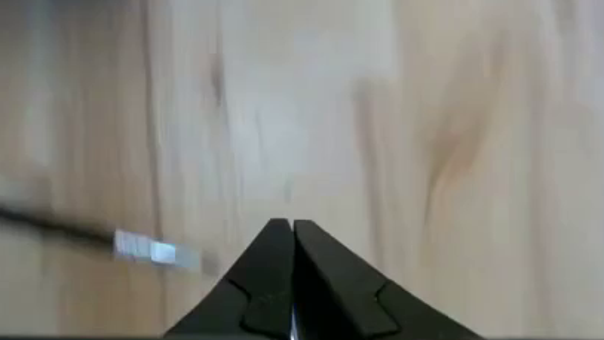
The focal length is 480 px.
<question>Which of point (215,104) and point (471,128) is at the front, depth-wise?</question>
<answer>point (215,104)</answer>
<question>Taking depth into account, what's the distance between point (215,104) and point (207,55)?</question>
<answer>about 1.9 cm</answer>
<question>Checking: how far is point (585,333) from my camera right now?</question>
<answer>about 20.9 cm</answer>
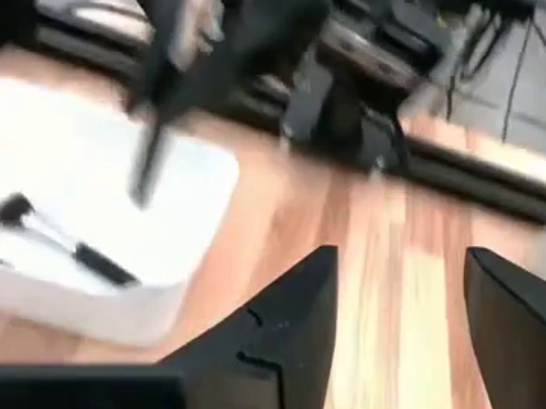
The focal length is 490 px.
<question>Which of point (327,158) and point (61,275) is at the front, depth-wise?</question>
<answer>point (61,275)</answer>
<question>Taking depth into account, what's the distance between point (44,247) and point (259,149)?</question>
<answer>about 22.9 cm</answer>
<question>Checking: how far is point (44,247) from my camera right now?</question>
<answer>about 39.5 cm</answer>
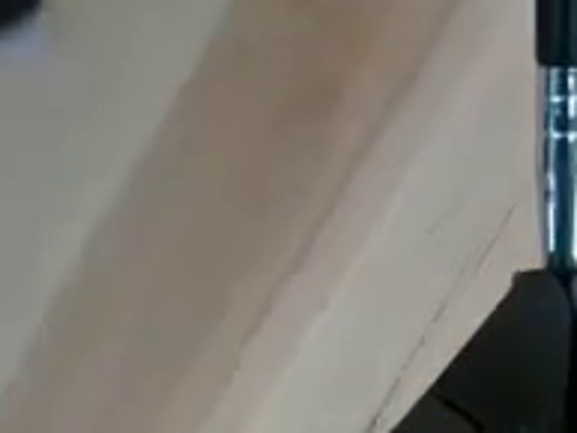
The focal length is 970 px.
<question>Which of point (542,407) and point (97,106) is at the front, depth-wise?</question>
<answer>point (542,407)</answer>
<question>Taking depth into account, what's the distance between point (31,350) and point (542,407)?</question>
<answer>about 13.7 cm</answer>
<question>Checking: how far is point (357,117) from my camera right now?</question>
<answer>about 17.8 cm</answer>
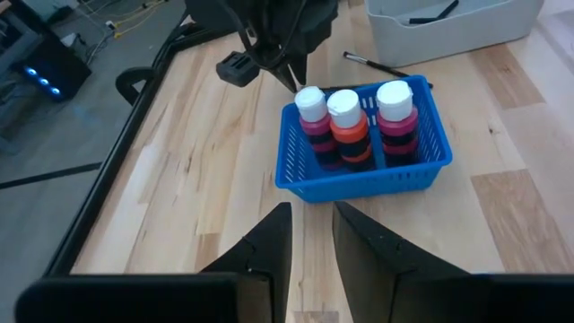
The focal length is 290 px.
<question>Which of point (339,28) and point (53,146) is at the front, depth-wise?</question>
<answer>point (339,28)</answer>
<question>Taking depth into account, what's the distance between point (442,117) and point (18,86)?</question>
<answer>about 417.7 cm</answer>
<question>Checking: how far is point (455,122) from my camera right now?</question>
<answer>about 31.5 cm</answer>
